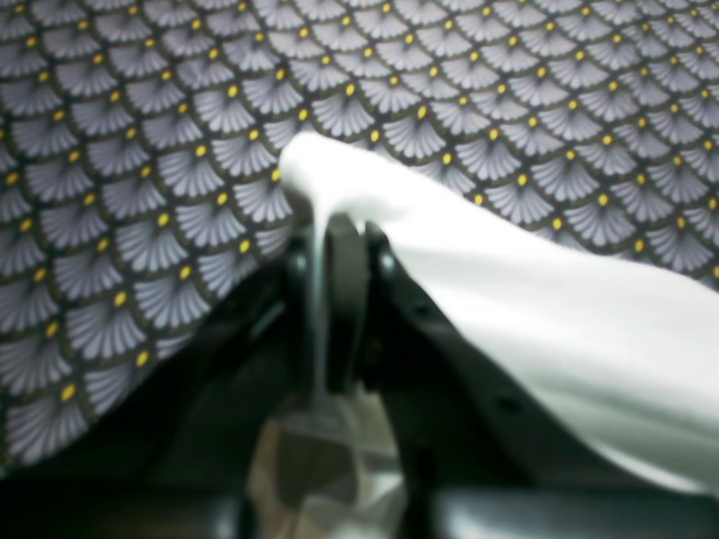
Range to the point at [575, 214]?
~8.1in
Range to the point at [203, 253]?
~7.0in
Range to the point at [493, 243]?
~7.0in
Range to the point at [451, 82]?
~9.2in
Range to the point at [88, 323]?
~6.3in
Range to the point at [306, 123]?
~8.3in
